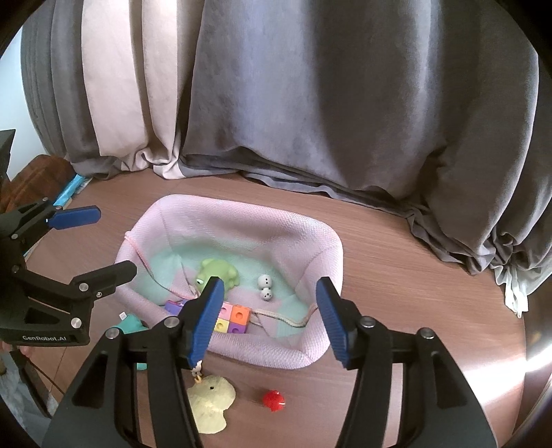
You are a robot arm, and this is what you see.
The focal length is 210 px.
Say the depth of point (136, 285). Give it in meters. roughly 0.21 m
Using depth, how far is point (195, 176) from point (255, 347)? Give it in meters. roughly 0.42 m
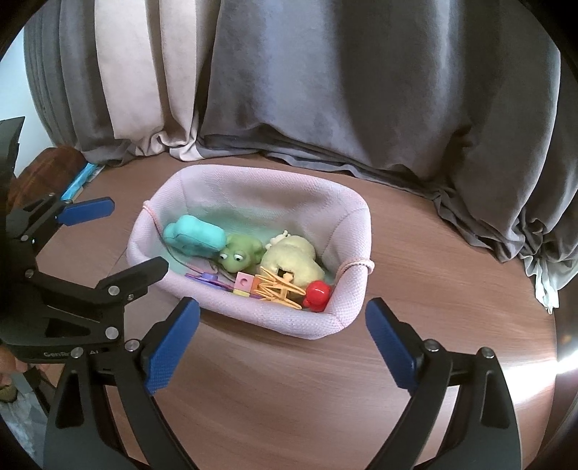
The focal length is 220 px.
Say the depth of point (301, 139). Give it in meters. roughly 0.40 m
Using depth, how far is point (325, 92) from point (272, 65)? Give it in meters. roughly 0.11 m
